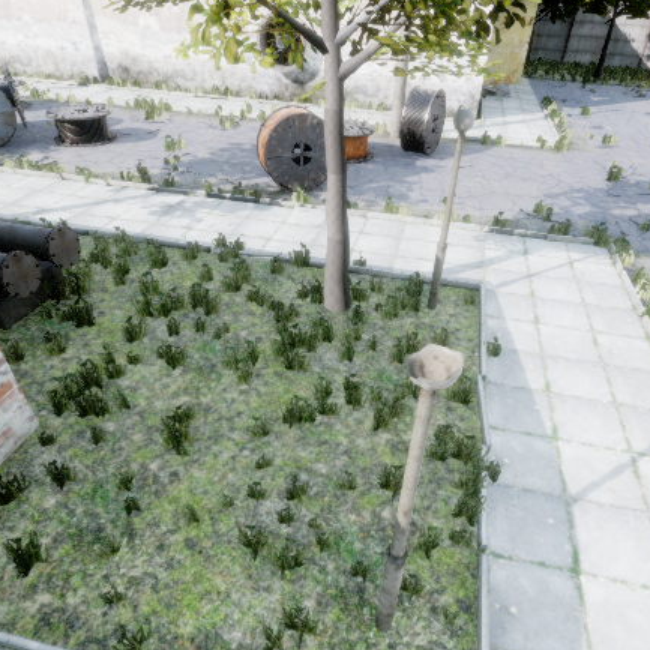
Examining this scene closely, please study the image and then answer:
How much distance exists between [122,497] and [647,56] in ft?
158

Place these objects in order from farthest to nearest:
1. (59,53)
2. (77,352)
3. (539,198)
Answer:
1. (59,53)
2. (539,198)
3. (77,352)

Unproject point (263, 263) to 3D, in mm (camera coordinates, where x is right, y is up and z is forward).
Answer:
(-1306, 1289, 10696)

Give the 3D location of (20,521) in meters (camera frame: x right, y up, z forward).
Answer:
(-3.44, -2.25, 5.48)

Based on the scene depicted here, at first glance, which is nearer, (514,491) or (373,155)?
(514,491)

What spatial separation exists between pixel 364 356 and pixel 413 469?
195 inches

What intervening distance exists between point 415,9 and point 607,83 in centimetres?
3258

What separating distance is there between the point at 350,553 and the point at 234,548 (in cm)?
128

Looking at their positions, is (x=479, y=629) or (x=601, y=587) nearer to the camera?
(x=479, y=629)

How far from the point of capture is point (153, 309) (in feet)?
28.8

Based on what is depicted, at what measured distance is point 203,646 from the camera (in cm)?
436

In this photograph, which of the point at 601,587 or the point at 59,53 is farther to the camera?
the point at 59,53

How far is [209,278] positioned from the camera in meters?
9.96

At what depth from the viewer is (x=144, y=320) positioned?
8281 mm

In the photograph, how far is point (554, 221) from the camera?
12858mm

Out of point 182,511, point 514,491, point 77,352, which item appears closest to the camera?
point 182,511

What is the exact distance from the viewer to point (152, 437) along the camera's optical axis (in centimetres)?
653

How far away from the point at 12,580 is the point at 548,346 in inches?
325

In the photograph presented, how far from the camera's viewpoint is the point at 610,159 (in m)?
17.9

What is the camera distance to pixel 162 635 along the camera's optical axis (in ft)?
14.6

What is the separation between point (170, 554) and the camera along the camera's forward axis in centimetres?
512

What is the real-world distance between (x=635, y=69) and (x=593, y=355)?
3940 centimetres

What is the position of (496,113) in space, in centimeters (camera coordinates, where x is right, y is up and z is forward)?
(837, 1015, 2382)
